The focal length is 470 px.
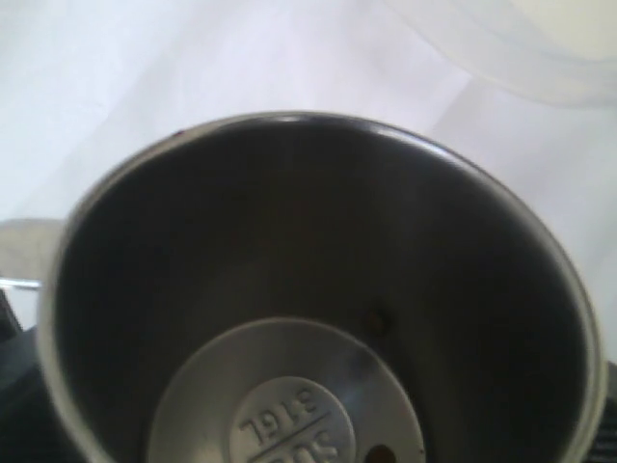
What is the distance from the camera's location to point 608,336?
0.457 metres

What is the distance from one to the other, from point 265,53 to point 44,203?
234mm

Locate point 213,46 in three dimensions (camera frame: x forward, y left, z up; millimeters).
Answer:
(412, 81, 141)

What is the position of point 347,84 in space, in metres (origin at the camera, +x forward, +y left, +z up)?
(0.419, -0.036, 0.111)

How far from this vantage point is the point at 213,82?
415 millimetres

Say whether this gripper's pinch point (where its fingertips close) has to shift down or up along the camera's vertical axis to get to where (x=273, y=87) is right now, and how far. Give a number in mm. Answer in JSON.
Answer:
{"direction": "up", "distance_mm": 140}

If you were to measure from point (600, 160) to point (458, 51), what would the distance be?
166 mm

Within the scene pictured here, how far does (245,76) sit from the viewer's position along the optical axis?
1.363 ft

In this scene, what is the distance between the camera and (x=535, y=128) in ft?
1.420

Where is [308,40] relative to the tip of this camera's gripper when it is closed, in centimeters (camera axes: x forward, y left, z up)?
(29.5, 0.1, 17.9)

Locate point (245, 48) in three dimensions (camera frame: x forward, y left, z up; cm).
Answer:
(41.3, 5.3, 14.0)

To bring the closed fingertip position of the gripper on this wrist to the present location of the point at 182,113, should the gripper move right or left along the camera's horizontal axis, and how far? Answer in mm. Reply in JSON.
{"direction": "left", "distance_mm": 110}

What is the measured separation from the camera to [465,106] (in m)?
0.426

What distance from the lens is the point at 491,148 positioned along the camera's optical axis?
1.416ft

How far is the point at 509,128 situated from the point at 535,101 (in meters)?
0.033

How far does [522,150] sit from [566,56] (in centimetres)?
8.5

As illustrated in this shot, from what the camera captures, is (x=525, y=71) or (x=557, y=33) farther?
(x=525, y=71)

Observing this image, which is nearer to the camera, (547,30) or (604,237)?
(547,30)

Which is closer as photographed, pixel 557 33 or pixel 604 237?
pixel 557 33

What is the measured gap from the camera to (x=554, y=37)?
392 mm

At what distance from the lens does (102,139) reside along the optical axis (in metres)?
0.418

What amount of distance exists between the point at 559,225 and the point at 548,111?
0.105m

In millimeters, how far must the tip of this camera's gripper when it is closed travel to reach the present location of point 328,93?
329

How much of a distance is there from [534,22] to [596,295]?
0.257m

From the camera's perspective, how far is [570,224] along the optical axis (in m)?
0.444
